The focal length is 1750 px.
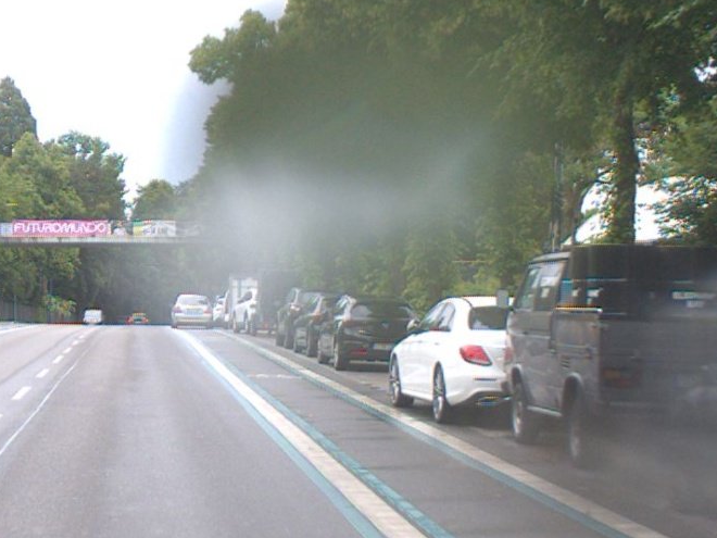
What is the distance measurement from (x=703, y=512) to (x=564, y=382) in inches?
174

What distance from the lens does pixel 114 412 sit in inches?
799

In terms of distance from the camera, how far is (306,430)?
1849 cm

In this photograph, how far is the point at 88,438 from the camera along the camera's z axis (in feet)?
55.5

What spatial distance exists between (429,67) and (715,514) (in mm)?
23687

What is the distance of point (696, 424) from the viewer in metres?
13.0

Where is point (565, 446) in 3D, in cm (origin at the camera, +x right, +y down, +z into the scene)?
(203, 167, 1766)

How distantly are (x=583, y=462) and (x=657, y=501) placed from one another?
2.88 m

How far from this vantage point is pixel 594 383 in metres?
15.8

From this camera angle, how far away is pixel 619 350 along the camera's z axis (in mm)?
15379

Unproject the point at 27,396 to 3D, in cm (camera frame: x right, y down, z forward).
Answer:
(-439, 162, 2308)

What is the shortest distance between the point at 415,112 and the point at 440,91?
693cm

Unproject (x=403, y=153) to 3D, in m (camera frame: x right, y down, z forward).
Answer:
(1.07, -2.66, 42.97)

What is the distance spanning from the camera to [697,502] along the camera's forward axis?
12.9m

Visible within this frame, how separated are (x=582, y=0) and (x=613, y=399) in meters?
14.8

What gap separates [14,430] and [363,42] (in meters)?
26.2

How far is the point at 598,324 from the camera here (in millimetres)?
15686

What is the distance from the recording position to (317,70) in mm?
51525
